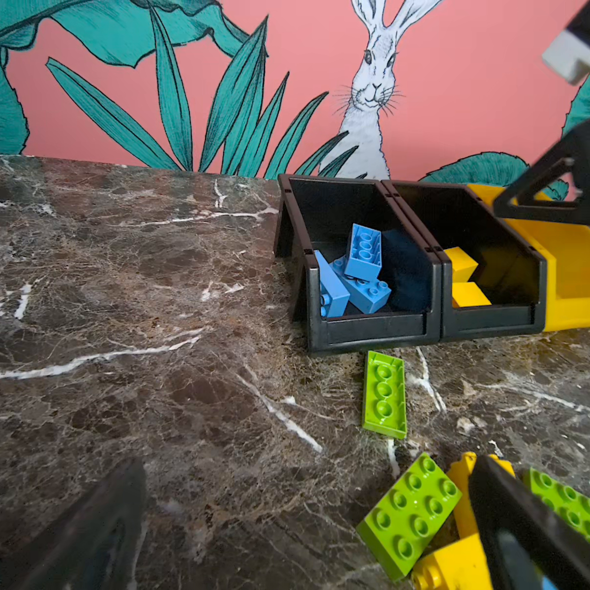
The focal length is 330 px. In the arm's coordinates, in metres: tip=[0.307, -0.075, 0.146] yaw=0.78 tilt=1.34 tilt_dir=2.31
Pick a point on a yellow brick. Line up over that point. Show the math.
Yellow brick: pixel (458, 472)
Going straight down, the gripper lands at: (257, 585)
Error right in the picture ≈ 0.128 m
Error up in the picture ≈ 0.054 m
Picture right, in the arm's axes = (cos(yaw), sin(yaw)) = (cos(0.78), sin(0.78)) = (0.711, 0.703)
Picture up, in the arm's axes = (-sin(yaw), cos(yaw)) = (-0.703, 0.711)
Move = error right · picture right + error up · picture up = 0.128 · (0.711, 0.703) + 0.054 · (-0.703, 0.711) = (0.053, 0.128) m
Goal = tip + move = (0.307, -0.075) + (0.053, 0.128) = (0.360, 0.053) m
Length of the move = √(0.053² + 0.128²) = 0.139 m
Lined up before the move (within 0.02 m)? 0.139 ≥ 0.02, so no
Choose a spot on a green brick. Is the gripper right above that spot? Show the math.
Green brick: pixel (399, 525)
Going straight down, the gripper lands at: (257, 585)
Error right in the picture ≈ 0.079 m
Error up in the picture ≈ 0.023 m
Picture right, in the arm's axes = (cos(yaw), sin(yaw)) = (cos(0.78), sin(0.78)) = (0.711, 0.703)
Picture up, in the arm's axes = (-sin(yaw), cos(yaw)) = (-0.703, 0.711)
Move = error right · picture right + error up · picture up = 0.079 · (0.711, 0.703) + 0.023 · (-0.703, 0.711) = (0.040, 0.072) m
Goal = tip + move = (0.307, -0.075) + (0.040, 0.072) = (0.347, -0.003) m
Length of the move = √(0.040² + 0.072²) = 0.082 m
Lined up (within 0.02 m)? 0.082 ≥ 0.02, so no
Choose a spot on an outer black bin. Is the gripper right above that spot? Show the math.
Outer black bin: pixel (321, 203)
Going straight down, the gripper lands at: (257, 585)
Error right in the picture ≈ 0.037 m
Error up in the picture ≈ 0.302 m
Picture right, in the arm's axes = (cos(yaw), sin(yaw)) = (cos(0.78), sin(0.78)) = (0.711, 0.703)
Picture up, in the arm's axes = (-sin(yaw), cos(yaw)) = (-0.703, 0.711)
Move = error right · picture right + error up · picture up = 0.037 · (0.711, 0.703) + 0.302 · (-0.703, 0.711) = (-0.186, 0.241) m
Goal = tip + move = (0.307, -0.075) + (-0.186, 0.241) = (0.121, 0.166) m
Length of the move = √((-0.186)² + 0.241²) = 0.304 m
Lined up (within 0.02 m)? 0.304 ≥ 0.02, so no
